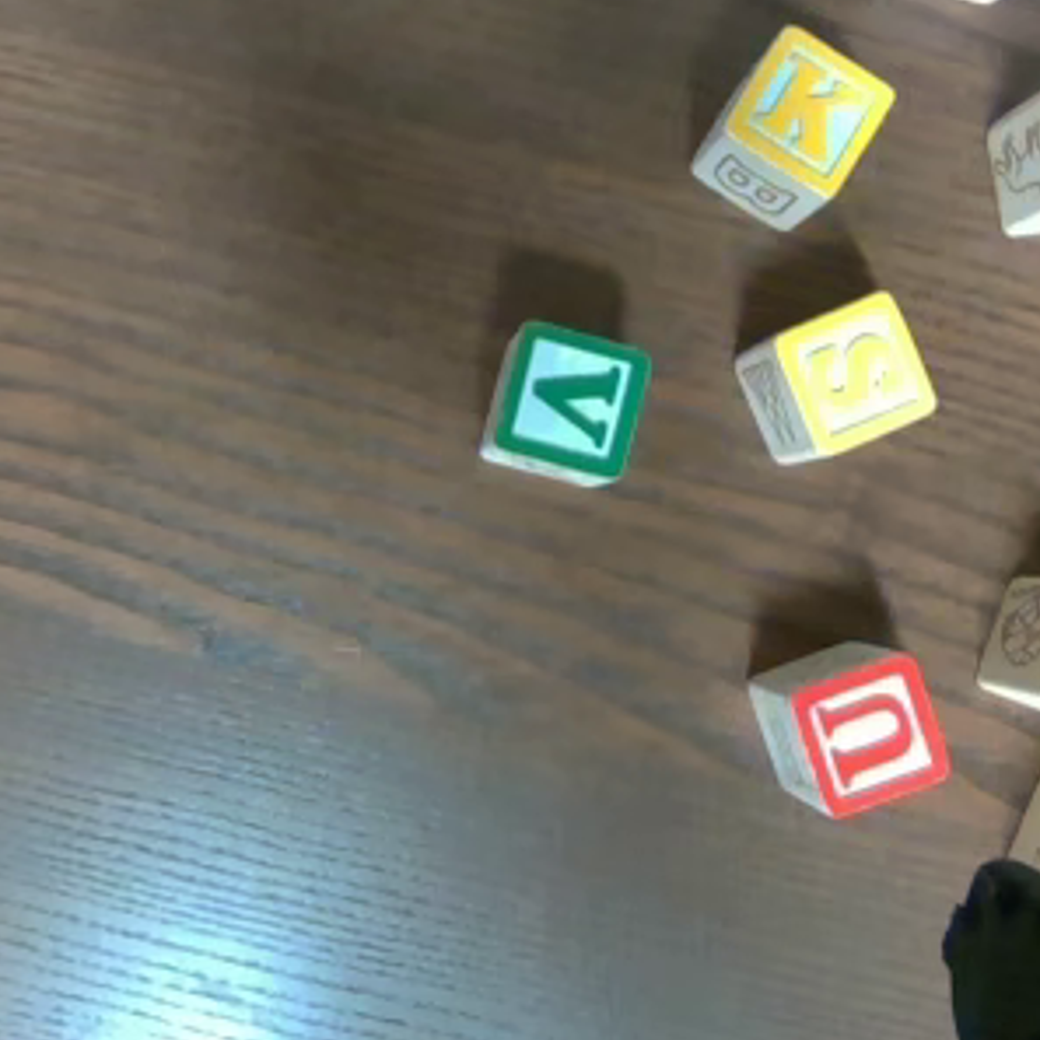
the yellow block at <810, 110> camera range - 26.0 centimetres
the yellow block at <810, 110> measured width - 3.1 centimetres
